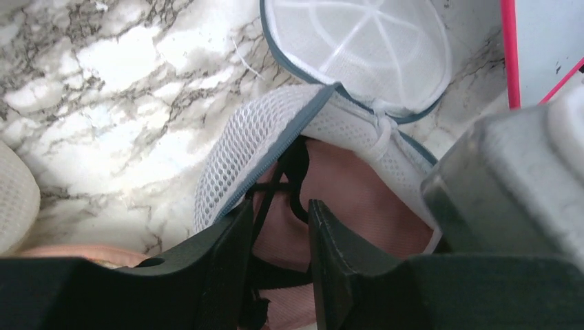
**Given 370mm, is the marble table at 117,82 nearer the camera than that?
A. No
B. Yes**
B

**How far from the camera would you say point 22,73 is?
A. 58mm
B. 142mm
C. 220mm
D. 91mm**
C

**The marble table at 117,82 to point 296,206, how far?
A. 98mm
B. 57mm
C. 169mm**
C

